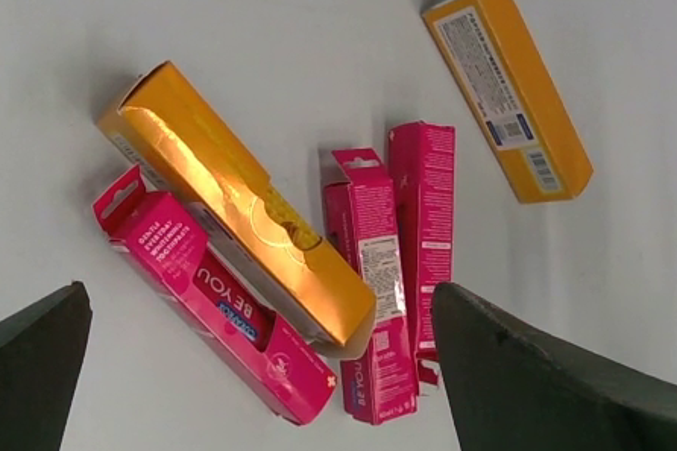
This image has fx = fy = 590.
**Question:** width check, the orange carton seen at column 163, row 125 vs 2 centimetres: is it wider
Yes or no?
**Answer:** Yes

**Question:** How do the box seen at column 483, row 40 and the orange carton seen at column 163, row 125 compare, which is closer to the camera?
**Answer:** The orange carton is the nearer one.

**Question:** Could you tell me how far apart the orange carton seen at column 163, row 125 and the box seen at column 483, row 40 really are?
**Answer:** Around 27 centimetres.

